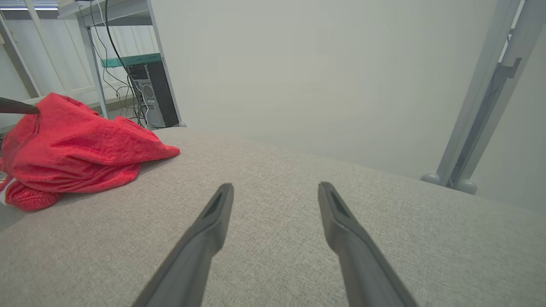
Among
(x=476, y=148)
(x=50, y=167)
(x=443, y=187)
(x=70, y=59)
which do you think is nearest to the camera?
(x=50, y=167)

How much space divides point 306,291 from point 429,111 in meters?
0.48

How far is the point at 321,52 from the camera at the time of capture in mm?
510

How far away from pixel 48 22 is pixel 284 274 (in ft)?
9.49

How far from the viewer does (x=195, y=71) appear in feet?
2.50

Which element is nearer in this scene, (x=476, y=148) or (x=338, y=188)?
(x=338, y=188)

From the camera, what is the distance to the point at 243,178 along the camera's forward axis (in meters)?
0.27

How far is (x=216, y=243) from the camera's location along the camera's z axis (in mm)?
82

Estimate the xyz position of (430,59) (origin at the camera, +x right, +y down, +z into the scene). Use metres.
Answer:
(0.312, -0.218, 0.408)

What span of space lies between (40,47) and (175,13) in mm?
2089

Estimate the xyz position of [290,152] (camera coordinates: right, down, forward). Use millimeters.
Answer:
(30, -30, 360)

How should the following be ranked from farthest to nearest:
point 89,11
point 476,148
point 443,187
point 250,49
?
point 89,11 → point 250,49 → point 476,148 → point 443,187

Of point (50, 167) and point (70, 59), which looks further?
point (70, 59)

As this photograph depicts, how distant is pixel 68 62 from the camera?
6.367ft

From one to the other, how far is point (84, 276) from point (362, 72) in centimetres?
57.0

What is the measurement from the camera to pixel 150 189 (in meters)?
0.26

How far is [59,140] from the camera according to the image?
0.23 metres

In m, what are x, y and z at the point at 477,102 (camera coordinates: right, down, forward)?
(0.403, -0.133, 0.399)

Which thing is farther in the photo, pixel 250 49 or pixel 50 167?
pixel 250 49

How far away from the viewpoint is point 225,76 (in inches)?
27.57

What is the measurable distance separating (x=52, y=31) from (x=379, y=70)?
2.77 meters

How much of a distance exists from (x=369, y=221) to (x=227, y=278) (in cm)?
13.6

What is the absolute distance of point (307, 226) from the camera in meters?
0.20
